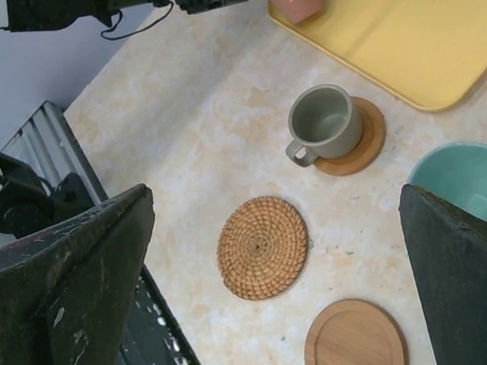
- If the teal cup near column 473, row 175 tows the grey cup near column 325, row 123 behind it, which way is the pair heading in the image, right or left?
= right
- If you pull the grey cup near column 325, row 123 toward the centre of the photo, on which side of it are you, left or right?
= left
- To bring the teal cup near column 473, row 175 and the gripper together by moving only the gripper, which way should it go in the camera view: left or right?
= right
